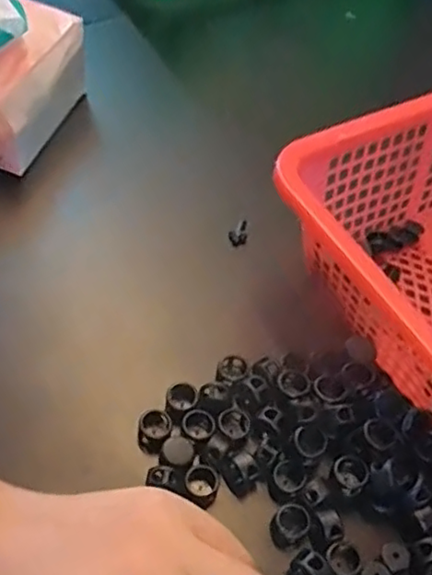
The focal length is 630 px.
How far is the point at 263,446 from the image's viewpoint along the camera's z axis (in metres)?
0.30

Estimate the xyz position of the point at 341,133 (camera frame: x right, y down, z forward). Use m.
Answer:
(0.062, -0.072, 0.353)

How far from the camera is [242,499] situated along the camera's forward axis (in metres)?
0.29

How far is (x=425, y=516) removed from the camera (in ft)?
0.93

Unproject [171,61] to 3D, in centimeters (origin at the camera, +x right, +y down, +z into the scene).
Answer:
(-4.0, -17.7, 57.2)

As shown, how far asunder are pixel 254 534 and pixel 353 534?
48mm

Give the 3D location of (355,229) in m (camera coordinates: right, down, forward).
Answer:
(0.080, -0.028, 0.396)

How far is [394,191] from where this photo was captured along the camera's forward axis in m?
0.40

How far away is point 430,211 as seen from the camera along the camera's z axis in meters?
0.43

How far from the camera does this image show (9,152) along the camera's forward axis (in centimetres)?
39.7

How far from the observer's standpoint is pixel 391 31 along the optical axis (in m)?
0.64

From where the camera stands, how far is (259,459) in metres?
0.30

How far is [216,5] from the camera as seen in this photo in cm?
55.7
